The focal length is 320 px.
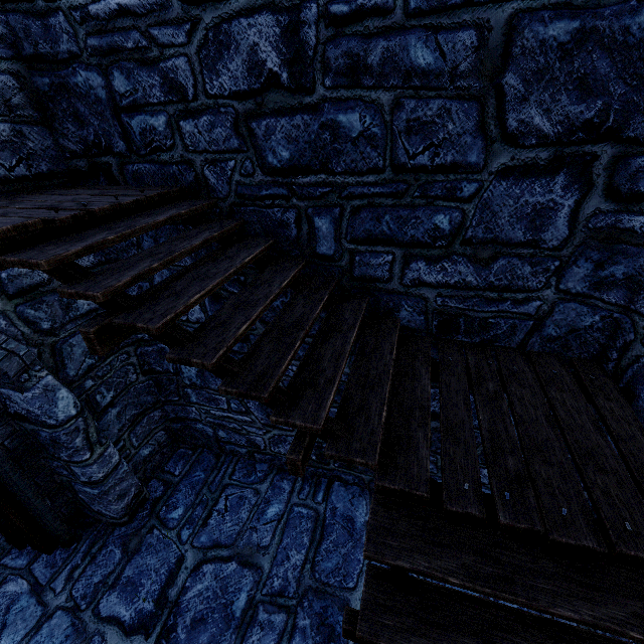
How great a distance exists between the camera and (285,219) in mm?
3400

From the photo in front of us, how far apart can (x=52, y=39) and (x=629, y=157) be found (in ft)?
17.0

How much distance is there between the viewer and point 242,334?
2242mm

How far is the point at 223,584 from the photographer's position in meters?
4.34

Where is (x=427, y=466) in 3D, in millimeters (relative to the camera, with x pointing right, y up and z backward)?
(702, -964, -2150)

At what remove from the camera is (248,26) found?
2.64 metres

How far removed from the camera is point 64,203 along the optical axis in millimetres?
2713

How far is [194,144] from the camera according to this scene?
3264 millimetres

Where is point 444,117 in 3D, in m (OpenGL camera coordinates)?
(0.98, 1.64, -2.58)

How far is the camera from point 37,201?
285cm

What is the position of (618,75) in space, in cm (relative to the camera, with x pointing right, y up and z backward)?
(203, 168, -220)

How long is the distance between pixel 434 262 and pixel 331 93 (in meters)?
1.75

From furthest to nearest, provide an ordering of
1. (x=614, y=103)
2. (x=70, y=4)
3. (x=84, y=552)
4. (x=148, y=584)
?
(x=84, y=552) > (x=148, y=584) > (x=70, y=4) > (x=614, y=103)

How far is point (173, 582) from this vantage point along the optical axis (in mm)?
4379

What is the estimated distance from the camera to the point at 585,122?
2.37m

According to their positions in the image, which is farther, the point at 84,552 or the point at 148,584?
the point at 84,552

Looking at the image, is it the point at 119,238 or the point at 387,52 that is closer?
the point at 119,238

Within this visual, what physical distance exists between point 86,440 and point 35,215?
310 centimetres

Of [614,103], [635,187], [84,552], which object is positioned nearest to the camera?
[614,103]

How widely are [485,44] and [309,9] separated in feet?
4.42

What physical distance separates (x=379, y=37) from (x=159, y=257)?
2.36 m

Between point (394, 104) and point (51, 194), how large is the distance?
3398 mm

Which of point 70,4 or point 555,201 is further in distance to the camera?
point 70,4
